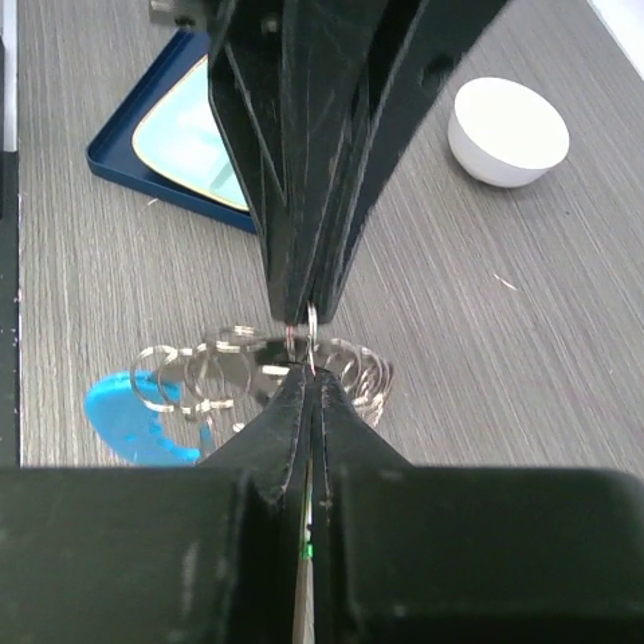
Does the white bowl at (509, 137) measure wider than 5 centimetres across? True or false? True
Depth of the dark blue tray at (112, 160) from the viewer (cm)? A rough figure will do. 41 centimetres
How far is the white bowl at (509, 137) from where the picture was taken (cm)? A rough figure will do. 50 centimetres
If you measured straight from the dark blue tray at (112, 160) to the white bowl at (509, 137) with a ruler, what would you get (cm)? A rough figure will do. 36 centimetres
